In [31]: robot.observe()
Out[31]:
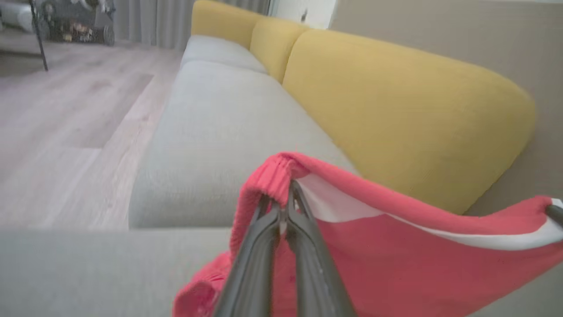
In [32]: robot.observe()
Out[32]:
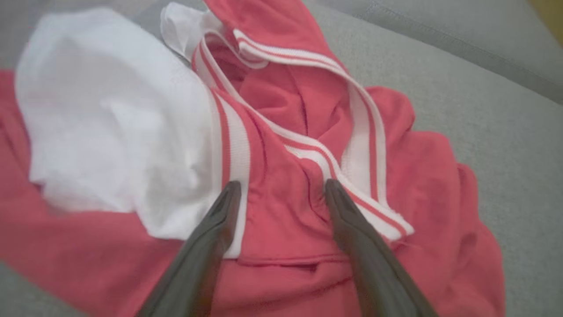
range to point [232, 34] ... 115 mm
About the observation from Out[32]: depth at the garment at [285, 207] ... 97 mm
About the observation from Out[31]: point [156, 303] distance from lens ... 205 mm
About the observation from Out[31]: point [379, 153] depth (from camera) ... 612 mm
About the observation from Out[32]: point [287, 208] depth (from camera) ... 96 mm
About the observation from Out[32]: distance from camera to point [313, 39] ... 115 mm
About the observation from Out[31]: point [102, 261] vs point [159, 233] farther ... point [159, 233]
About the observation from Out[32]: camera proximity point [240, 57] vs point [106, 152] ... point [106, 152]
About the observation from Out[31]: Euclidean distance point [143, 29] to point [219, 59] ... 2295 mm
